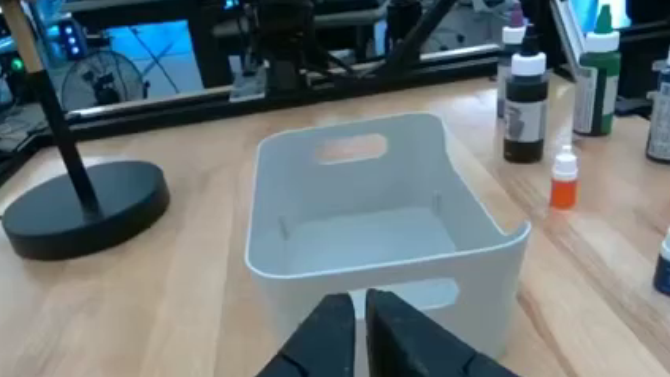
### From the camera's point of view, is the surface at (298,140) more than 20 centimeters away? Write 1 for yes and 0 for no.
1

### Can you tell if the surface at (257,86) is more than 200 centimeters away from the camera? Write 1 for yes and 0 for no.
0

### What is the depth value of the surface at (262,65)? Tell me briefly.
73.8 centimeters from the camera.

